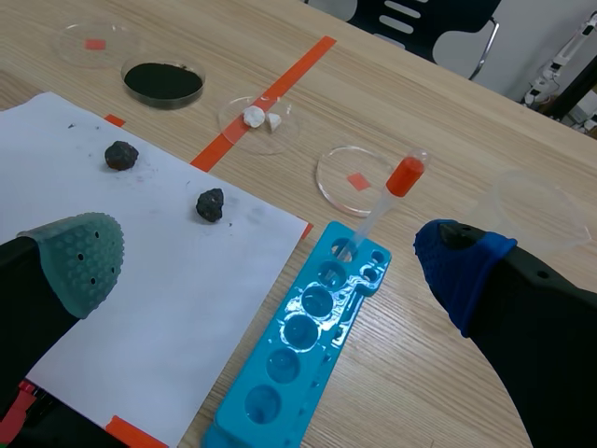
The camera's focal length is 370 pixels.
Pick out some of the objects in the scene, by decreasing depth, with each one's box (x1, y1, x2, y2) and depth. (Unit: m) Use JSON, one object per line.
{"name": "clear petri dish", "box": [52, 21, 141, 68], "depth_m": 0.415}
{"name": "clear plastic cup", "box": [464, 171, 590, 258], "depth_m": 0.415}
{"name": "petri dish with black powder", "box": [121, 53, 205, 109], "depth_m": 0.396}
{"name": "white chunk", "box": [267, 113, 282, 133], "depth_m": 0.388}
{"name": "white chunk", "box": [243, 105, 265, 128], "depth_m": 0.384}
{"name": "clear petri dish", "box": [217, 95, 300, 155], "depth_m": 0.382}
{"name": "clear petri dish", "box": [316, 146, 394, 217], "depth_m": 0.379}
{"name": "black rock", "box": [104, 141, 139, 171], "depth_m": 0.318}
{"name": "black rock", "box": [196, 189, 224, 222], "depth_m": 0.305}
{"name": "white paper sheet", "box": [0, 93, 305, 446], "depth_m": 0.298}
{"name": "blue test tube rack", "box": [201, 221, 391, 448], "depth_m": 0.231}
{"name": "plastic pipette", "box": [337, 149, 430, 261], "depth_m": 0.186}

